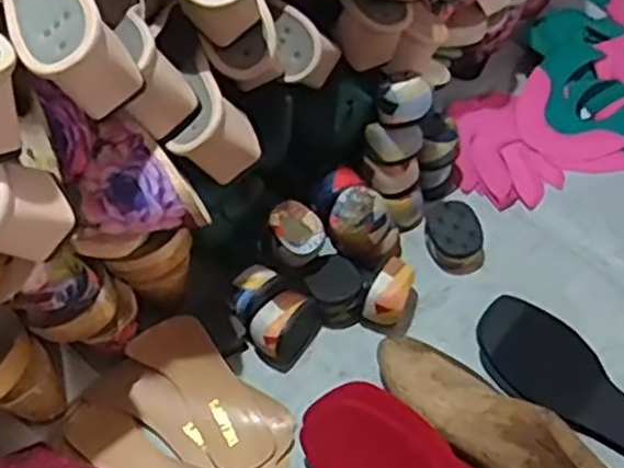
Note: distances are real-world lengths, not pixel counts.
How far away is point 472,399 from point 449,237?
192 millimetres

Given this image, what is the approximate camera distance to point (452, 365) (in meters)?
0.653

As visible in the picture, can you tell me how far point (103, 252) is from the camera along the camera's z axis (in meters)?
0.600

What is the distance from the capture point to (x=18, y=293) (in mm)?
515

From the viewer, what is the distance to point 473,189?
81.2cm

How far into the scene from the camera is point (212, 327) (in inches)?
28.28

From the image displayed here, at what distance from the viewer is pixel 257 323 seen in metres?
0.671

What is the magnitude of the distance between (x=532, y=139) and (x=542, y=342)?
0.859 ft

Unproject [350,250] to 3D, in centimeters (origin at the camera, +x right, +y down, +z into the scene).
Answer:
(3.6, 1.8, 72.2)

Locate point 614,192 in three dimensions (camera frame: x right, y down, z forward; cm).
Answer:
(31.8, -4.1, 80.9)

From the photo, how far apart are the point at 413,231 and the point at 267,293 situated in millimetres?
183

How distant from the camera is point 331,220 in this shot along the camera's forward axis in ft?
2.355

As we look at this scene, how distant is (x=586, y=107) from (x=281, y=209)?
38.6cm

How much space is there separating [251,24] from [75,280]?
239 millimetres

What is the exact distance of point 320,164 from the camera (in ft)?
2.483

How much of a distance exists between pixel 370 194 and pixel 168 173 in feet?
0.784

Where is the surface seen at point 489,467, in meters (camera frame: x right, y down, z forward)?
(0.139, 0.185, 0.586)

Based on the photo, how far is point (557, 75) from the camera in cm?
88.3
